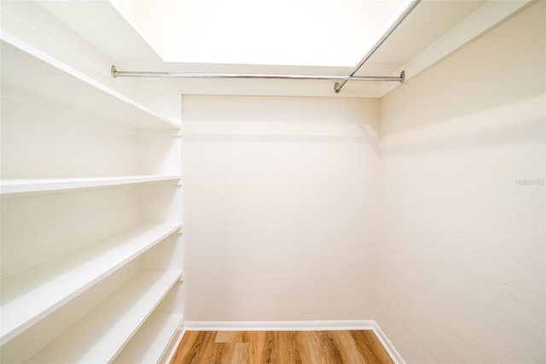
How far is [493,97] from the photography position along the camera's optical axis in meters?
0.80

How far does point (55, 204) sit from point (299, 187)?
146 centimetres

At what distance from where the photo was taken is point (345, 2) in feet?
5.15

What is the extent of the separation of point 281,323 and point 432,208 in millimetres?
1457

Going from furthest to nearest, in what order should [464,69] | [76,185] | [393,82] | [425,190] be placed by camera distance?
[393,82]
[425,190]
[464,69]
[76,185]

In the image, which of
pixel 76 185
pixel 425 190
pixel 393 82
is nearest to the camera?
pixel 76 185

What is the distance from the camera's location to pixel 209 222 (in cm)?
158

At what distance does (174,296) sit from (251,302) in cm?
65

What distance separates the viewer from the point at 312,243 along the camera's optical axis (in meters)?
1.62

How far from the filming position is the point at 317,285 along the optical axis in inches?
64.2

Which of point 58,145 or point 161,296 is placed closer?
point 58,145

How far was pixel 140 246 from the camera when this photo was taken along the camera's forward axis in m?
1.06

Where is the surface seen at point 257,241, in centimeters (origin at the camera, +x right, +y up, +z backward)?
(-13, -50, -160)

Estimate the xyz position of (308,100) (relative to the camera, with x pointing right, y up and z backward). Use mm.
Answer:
(293, 674, -1561)

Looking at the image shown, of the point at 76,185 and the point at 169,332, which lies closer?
the point at 76,185

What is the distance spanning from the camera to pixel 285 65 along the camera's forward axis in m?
1.23

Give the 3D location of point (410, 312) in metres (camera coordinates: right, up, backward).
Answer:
(0.91, -0.86, -1.25)

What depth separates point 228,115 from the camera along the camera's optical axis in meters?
1.55

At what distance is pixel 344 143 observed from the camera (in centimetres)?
159

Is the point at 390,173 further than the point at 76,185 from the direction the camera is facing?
Yes

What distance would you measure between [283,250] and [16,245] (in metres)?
1.46

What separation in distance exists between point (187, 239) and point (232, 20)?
71.4 inches

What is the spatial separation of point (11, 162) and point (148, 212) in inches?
33.2
